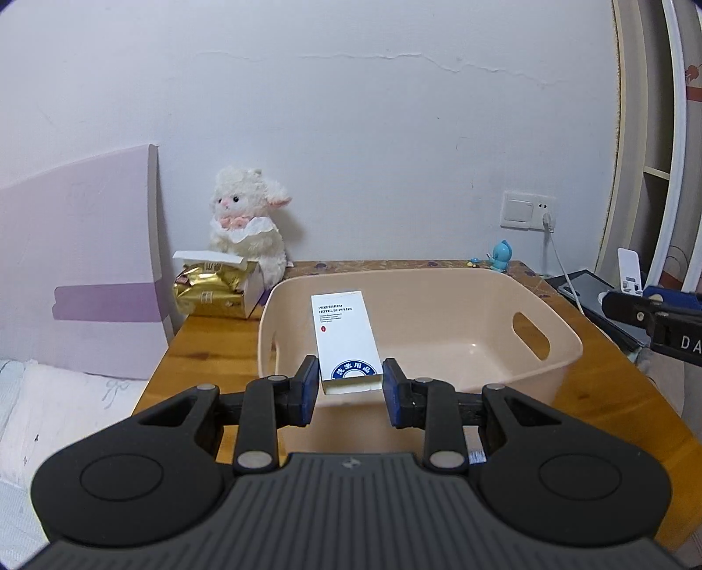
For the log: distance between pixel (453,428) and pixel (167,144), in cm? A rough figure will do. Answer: approx. 74 cm
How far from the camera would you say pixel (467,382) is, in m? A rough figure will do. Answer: approx. 0.38 m
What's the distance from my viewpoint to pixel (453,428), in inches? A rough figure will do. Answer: approx. 3 in
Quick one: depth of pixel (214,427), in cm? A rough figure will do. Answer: approx. 8 cm
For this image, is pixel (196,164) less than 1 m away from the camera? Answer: yes
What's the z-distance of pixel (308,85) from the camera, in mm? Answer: approx. 562 mm
